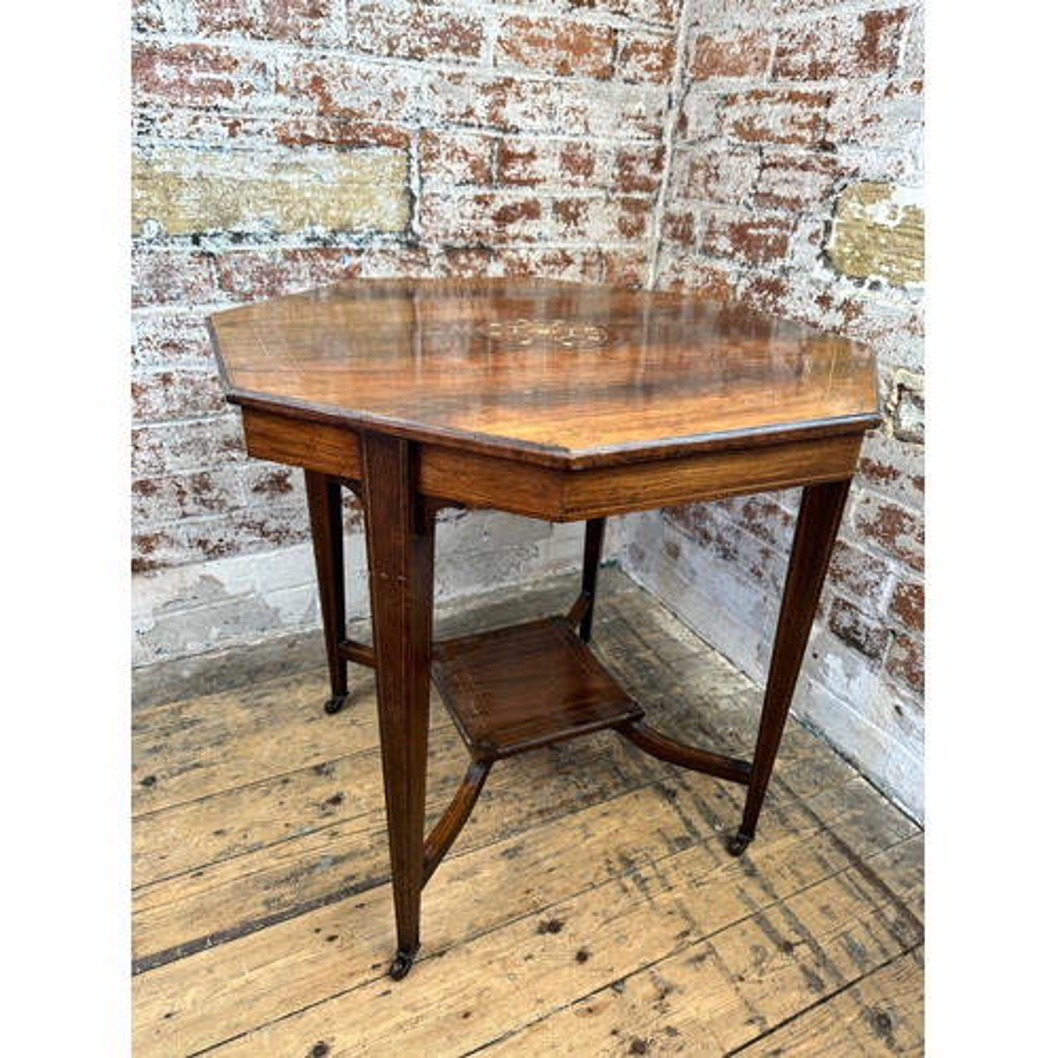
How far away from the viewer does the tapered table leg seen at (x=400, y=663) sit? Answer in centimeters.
~128.1 cm.
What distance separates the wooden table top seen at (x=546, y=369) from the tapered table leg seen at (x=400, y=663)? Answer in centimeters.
~42.5 cm.
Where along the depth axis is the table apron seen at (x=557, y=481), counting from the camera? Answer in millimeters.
~1119 mm.
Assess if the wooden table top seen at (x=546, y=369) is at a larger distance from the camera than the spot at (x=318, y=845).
No.
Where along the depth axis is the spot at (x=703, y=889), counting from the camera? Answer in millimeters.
~1658 mm.
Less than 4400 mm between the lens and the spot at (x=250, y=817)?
Yes.
